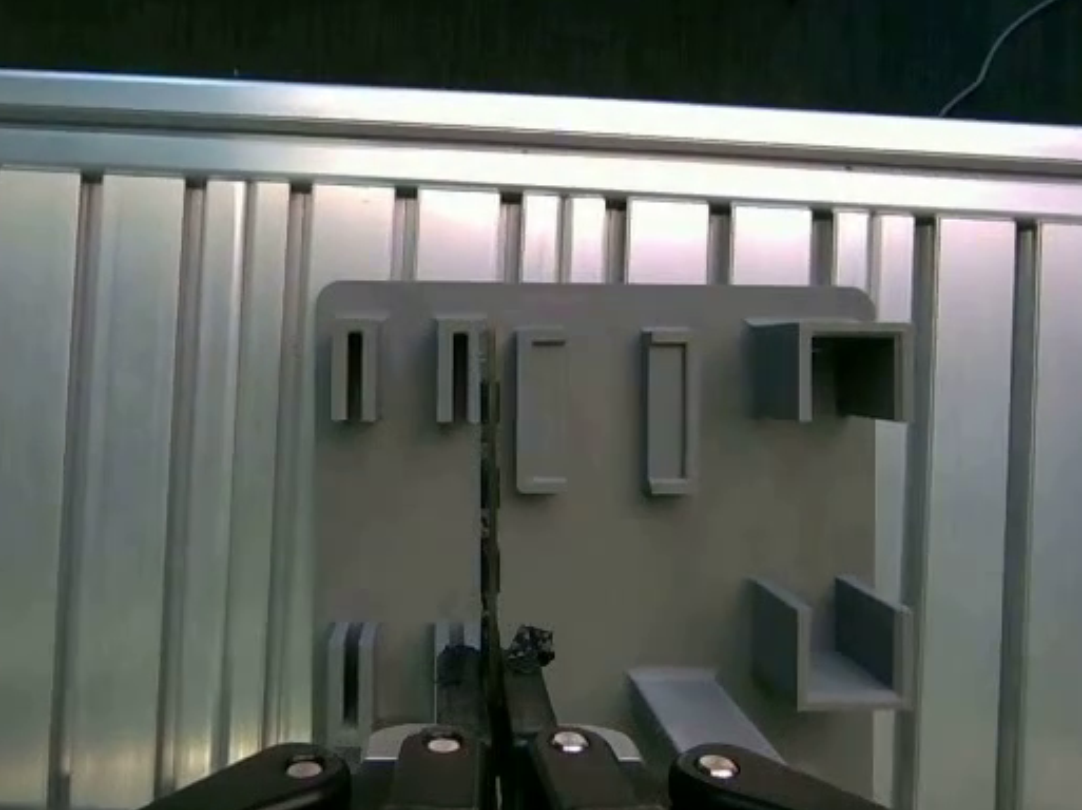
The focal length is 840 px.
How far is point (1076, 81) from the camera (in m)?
1.14
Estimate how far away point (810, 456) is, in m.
0.31
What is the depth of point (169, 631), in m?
0.31
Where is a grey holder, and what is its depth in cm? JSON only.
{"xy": [861, 671], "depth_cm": 28.7}
